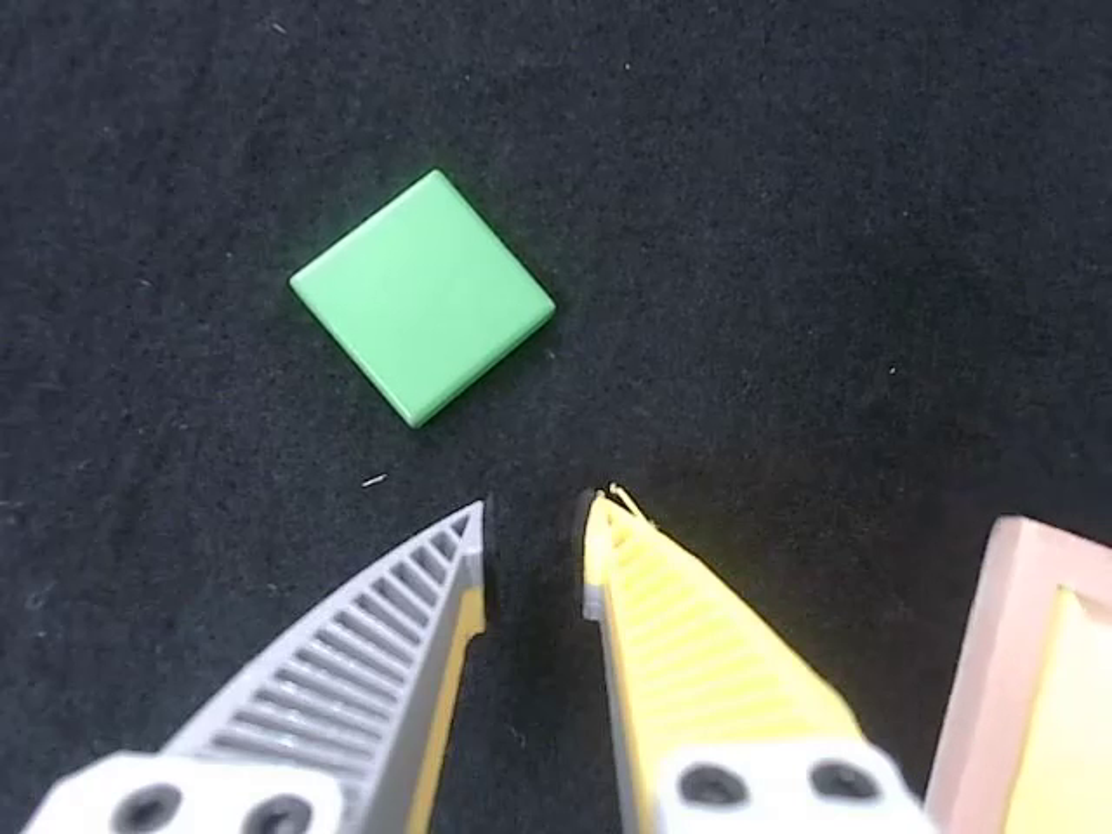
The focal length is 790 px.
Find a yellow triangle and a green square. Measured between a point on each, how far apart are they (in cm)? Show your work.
Yellow triangle: pixel (1069, 732), depth: about 14.0 cm
Green square: pixel (421, 296), depth: about 13.9 cm
Difference across the image: about 13.9 cm
Depth difference = 14.0 - 13.9 = 0.1 cm
Straight-line distance = sqrt(difference across the image^2 + depth difference^2) = sqrt(13.9^2 + 0.1^2) = 13.9 cm
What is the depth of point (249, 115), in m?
0.15
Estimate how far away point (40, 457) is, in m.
0.14
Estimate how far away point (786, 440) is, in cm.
15.0
